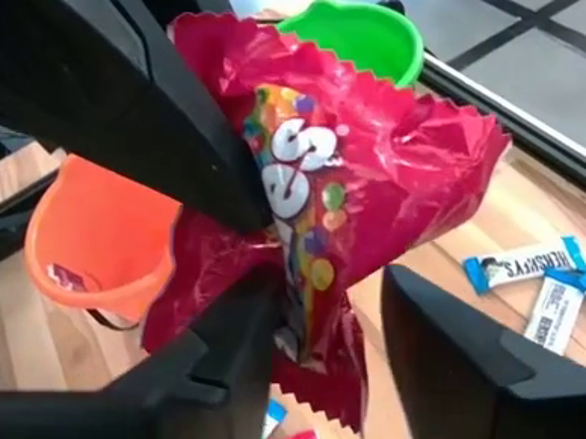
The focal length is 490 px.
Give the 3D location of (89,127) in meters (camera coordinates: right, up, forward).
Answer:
(-0.038, 0.017, 0.092)

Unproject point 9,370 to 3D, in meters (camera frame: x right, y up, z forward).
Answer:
(-0.280, -0.149, 0.487)

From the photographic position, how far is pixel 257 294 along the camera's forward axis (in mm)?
89

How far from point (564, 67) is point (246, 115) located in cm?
191.9

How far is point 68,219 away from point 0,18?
0.38 metres

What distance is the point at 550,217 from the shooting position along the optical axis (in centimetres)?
43.8

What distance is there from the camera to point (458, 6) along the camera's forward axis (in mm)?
2037

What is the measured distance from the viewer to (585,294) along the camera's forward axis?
38.7cm

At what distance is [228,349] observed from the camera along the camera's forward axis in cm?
6.9

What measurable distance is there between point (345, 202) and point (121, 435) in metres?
0.06

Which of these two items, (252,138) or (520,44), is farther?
(520,44)

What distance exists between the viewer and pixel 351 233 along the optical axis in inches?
3.32

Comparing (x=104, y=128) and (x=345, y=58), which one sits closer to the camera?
(x=104, y=128)

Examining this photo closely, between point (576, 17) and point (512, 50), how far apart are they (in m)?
0.29

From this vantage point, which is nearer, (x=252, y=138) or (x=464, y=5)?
(x=252, y=138)

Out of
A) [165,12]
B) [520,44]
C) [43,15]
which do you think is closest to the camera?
[43,15]

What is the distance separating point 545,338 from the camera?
0.37m

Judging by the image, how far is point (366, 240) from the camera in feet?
0.28

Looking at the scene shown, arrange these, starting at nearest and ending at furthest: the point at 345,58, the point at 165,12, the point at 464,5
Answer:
the point at 165,12 → the point at 345,58 → the point at 464,5

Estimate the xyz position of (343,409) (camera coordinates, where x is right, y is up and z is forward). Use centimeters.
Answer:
(1.0, -3.8, 10.0)

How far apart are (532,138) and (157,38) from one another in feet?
1.56

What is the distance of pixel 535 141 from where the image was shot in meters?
0.48

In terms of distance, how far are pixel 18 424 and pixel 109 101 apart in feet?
0.21
